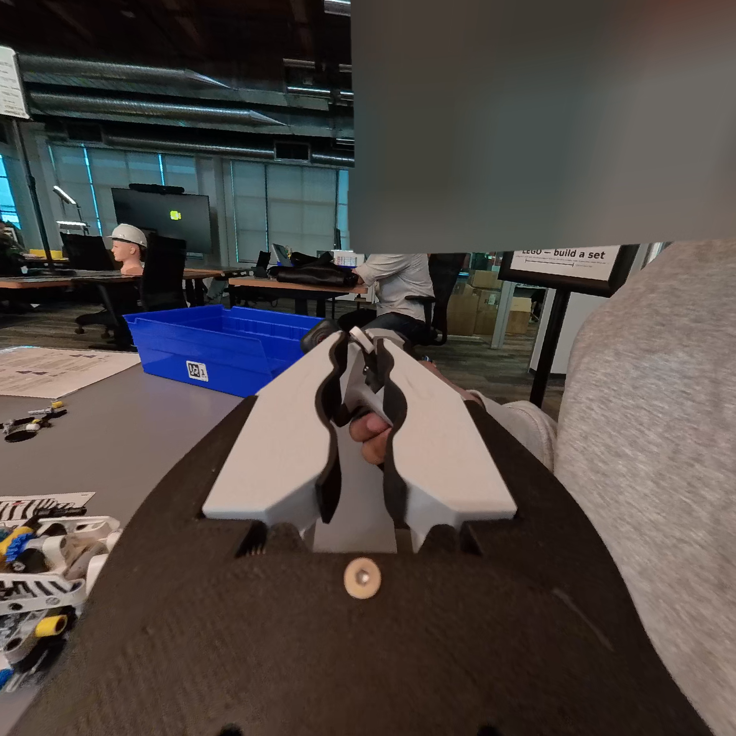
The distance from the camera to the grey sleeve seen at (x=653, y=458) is 179 mm.
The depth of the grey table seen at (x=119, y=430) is 370 mm.
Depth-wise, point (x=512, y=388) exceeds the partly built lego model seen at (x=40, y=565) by 2475 mm.
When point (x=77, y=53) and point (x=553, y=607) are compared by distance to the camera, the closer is point (x=553, y=607).
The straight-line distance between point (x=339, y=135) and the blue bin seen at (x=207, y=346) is 5528 mm.
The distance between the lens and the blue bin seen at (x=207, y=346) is 463 mm.
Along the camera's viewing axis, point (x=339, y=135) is 4719 mm out.
